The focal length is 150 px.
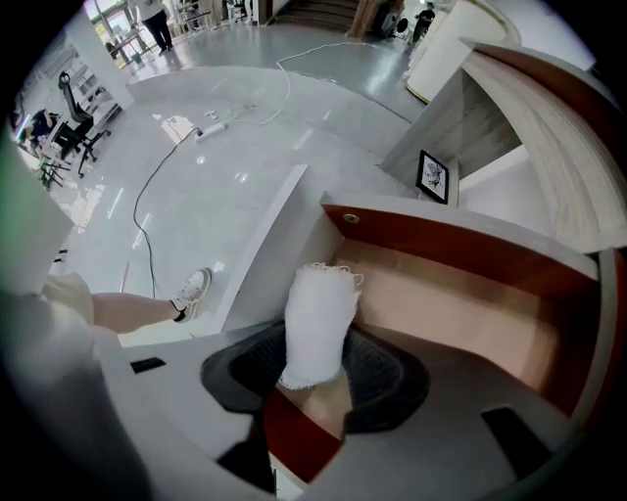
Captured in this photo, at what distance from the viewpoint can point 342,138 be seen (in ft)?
2.377

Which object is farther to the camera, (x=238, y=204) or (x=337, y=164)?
(x=337, y=164)

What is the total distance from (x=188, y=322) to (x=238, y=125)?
105.8 centimetres

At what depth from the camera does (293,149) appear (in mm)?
672

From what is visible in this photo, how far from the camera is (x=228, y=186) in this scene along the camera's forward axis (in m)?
0.610

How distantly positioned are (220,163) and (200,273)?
54.4 centimetres

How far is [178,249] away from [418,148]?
1.188m

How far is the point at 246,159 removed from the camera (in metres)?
0.633

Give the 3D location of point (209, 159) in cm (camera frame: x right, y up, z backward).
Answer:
(-56.7, 47.6, -60.9)

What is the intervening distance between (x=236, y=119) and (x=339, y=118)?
1.987ft

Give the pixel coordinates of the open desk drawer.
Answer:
(459, 303)

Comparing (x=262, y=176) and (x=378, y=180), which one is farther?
(x=378, y=180)

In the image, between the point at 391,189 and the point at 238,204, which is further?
the point at 391,189

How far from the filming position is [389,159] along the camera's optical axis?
2.141 feet

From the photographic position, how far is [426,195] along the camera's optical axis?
1.438 feet

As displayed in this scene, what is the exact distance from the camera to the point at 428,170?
0.442m

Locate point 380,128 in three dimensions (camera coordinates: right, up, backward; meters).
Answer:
(0.317, 0.598, -0.580)

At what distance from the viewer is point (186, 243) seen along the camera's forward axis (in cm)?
55.7
